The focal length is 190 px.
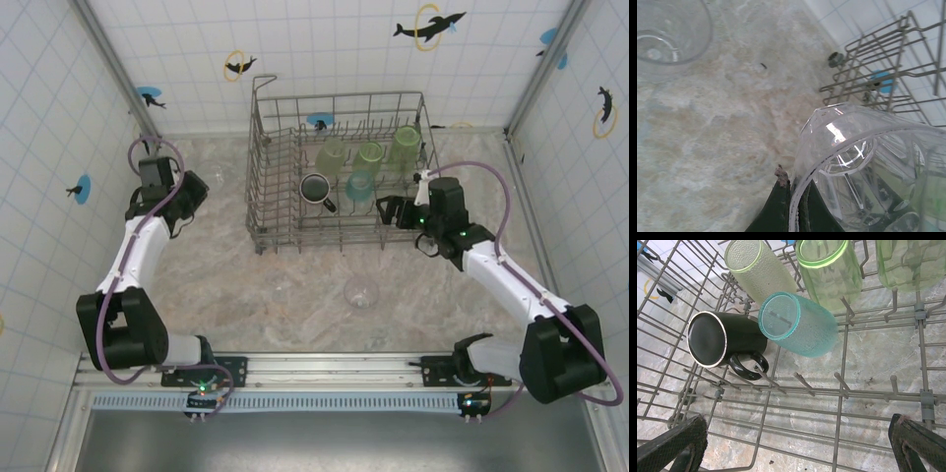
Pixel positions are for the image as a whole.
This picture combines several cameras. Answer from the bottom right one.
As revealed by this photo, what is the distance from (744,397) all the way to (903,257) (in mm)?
311

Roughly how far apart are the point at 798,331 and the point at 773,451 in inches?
6.65

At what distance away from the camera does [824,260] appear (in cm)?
21.3

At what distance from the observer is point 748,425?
1.036 feet

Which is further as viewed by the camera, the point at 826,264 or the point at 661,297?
the point at 661,297

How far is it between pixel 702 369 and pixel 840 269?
1.153ft

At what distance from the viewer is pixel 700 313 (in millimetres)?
262

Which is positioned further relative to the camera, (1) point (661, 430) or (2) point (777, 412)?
(1) point (661, 430)

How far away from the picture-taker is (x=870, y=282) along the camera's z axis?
0.322 metres

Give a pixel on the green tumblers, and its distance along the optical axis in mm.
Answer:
[830,269], 218 mm

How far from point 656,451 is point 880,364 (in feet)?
0.849

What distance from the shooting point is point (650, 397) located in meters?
0.494

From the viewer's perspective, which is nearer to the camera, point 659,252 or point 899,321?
point 899,321

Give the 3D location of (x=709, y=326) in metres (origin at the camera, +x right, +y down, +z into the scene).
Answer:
(-0.115, -0.041, 0.260)

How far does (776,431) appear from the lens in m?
0.288

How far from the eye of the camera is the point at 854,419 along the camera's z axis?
24.5cm

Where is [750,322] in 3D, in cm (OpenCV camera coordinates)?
(-7.0, -5.5, 30.8)

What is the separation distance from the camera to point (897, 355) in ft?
0.834

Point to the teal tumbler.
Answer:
(801, 327)
